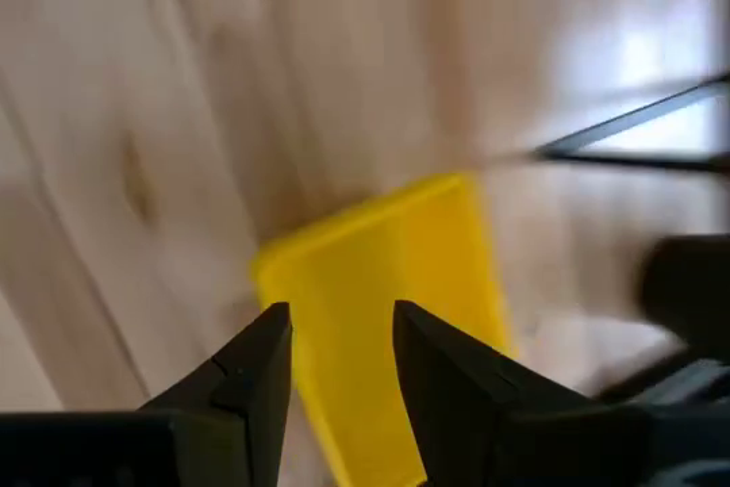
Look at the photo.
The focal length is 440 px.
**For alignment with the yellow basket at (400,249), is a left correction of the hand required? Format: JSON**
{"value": false}

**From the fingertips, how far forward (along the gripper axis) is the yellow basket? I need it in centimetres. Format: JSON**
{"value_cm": 16.2}

